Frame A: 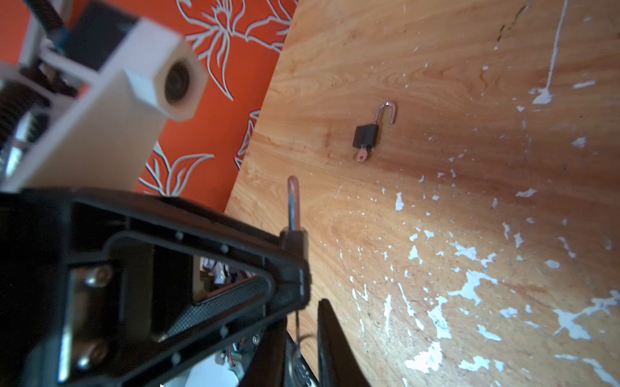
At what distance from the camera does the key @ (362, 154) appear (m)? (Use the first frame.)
0.299

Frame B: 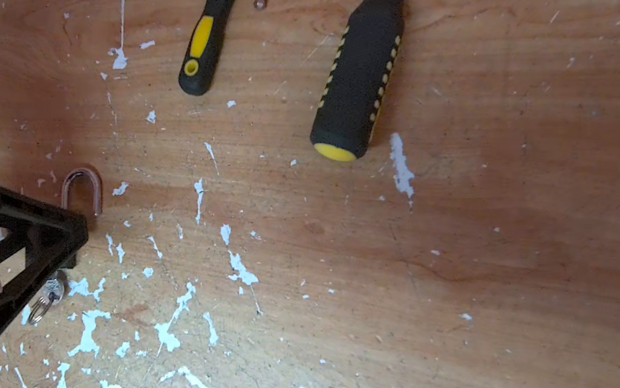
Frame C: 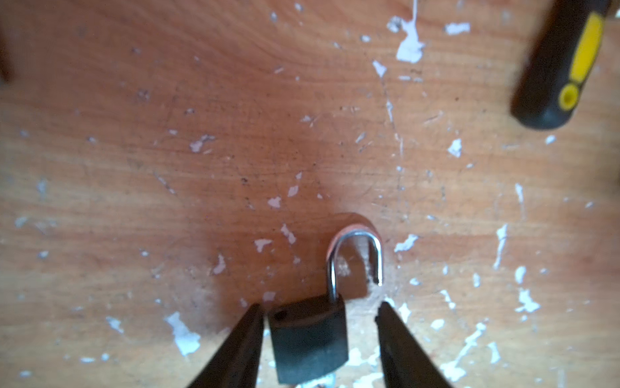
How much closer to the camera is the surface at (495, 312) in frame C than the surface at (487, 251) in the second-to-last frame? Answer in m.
0.073

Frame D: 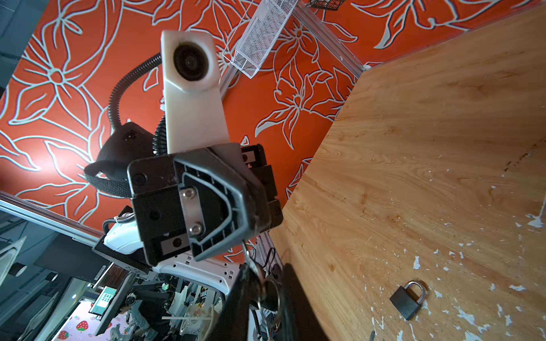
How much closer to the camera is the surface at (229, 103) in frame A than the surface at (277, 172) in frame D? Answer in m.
0.177

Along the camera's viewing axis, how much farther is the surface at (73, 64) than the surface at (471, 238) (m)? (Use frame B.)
0.047

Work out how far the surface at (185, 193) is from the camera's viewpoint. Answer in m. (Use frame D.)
0.113

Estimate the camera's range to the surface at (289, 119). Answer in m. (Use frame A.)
0.484

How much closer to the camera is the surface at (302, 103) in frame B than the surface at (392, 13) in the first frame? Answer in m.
0.113

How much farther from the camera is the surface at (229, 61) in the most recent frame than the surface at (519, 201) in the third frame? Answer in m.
0.573

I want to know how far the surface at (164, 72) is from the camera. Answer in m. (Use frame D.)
0.121

